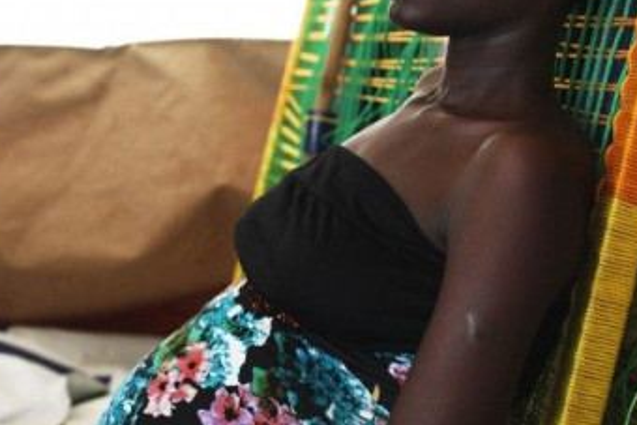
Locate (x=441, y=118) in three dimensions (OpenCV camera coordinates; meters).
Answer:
(0.11, -0.09, 1.23)

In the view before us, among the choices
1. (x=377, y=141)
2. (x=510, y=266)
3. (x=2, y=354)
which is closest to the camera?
(x=510, y=266)

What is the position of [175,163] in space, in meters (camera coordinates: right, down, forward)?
(-0.36, -0.12, 3.35)

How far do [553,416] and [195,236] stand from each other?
218 centimetres

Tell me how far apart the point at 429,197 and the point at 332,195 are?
0.31 ft

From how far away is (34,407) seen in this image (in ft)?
9.36

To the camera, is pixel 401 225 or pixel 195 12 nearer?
pixel 401 225

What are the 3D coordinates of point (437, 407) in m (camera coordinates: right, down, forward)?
(0.09, 0.15, 1.05)

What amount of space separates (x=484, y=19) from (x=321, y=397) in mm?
374

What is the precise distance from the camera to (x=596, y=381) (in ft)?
3.94

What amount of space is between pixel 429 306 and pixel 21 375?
6.73 feet

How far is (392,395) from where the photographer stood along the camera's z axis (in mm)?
1181

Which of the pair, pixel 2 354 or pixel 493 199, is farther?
pixel 2 354

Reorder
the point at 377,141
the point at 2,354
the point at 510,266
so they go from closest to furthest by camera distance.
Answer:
the point at 510,266
the point at 377,141
the point at 2,354

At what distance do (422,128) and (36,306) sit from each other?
233 cm

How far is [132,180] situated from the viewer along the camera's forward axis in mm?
3352

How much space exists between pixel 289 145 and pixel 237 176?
117 cm

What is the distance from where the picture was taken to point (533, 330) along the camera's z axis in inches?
42.6

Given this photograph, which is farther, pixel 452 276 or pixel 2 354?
pixel 2 354

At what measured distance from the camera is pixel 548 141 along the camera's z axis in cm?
112

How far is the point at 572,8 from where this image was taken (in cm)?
130

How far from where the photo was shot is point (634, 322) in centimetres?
133

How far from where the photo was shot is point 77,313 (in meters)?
3.40
